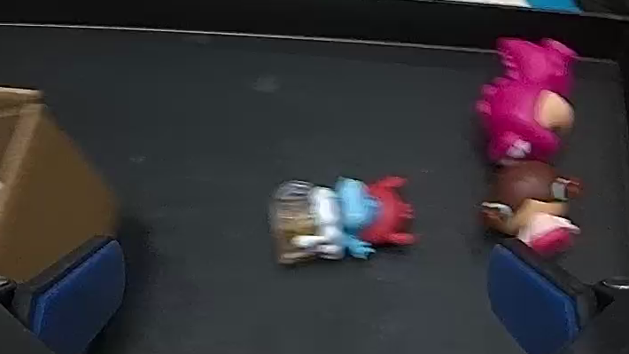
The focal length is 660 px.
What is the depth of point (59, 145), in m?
0.230
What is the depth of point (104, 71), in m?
0.357
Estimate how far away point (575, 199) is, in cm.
29.2
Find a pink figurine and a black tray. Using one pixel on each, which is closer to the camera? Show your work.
Pink figurine: at (524, 112), depth ≈ 28.5 cm
Black tray: at (198, 96), depth ≈ 34.1 cm
Comparison: 28.5 < 34.1
Closer to the camera: pink figurine
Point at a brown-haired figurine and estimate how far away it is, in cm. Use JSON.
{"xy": [529, 208], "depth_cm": 26.6}
